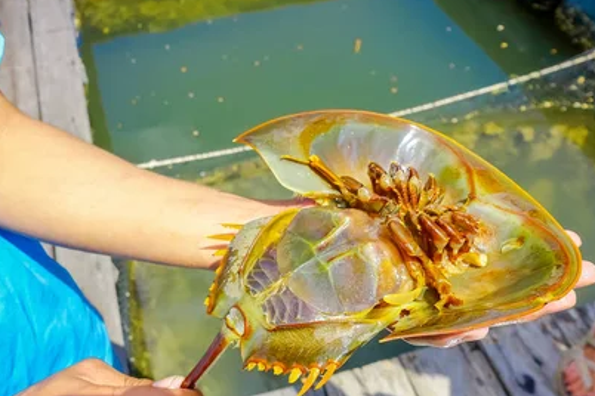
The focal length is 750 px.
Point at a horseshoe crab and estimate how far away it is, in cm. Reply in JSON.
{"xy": [376, 247], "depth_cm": 58.7}
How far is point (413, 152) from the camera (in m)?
0.633
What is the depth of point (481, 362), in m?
1.072
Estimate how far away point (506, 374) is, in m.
1.062
